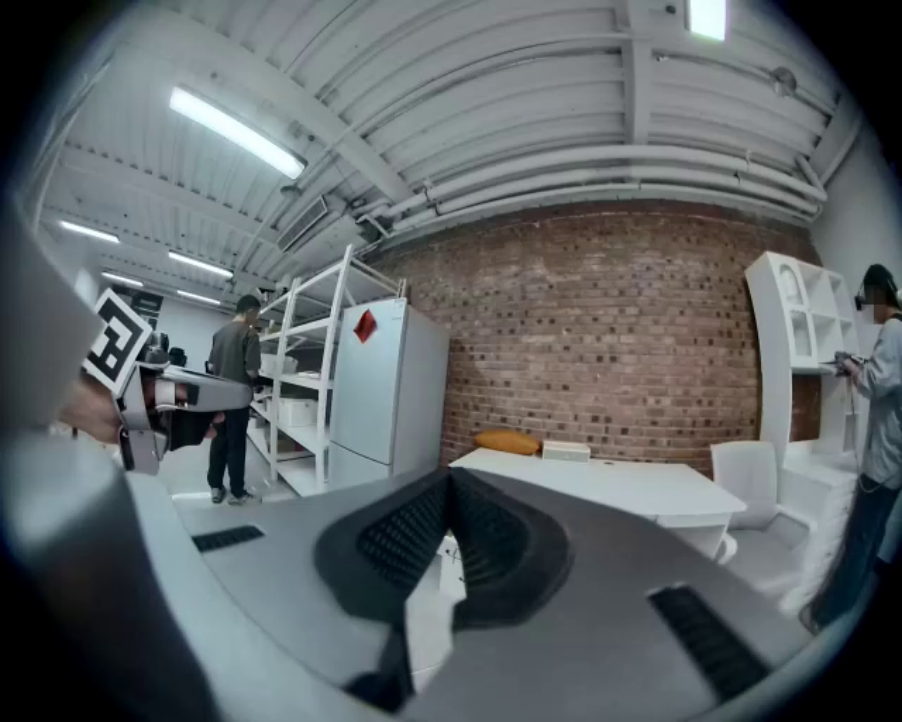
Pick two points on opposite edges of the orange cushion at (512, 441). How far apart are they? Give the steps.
Real size ~ 37.4 cm
Opposite edges: (477, 435), (541, 446)
Size in pixels = sqrt((541 - 477)**2 + (446 - 435)**2) = 65 px
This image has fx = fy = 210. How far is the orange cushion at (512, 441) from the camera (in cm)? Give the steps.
Depth = focal length * real size / size in pixels = 210 * 37.4 / 65 = 120.8 cm
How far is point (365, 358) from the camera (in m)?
1.13
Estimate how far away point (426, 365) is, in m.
1.28
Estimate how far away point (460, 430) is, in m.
1.49
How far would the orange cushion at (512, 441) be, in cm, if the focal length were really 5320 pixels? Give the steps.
Depth = focal length * real size / size in pixels = 5320 * 37.4 / 65 = 3061.0 cm
